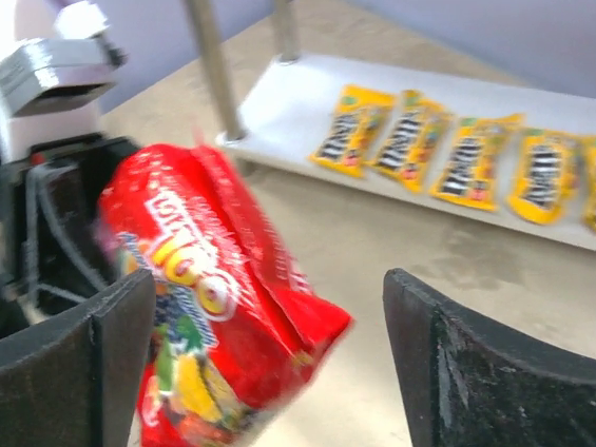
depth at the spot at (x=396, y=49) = 73.9 centimetres
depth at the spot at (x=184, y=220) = 21.0 centimetres
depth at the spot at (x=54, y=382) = 7.7 centimetres
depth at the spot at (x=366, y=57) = 73.3 centimetres
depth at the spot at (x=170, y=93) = 74.2 centimetres
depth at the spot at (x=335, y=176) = 51.9 centimetres
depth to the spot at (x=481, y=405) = 8.1 centimetres
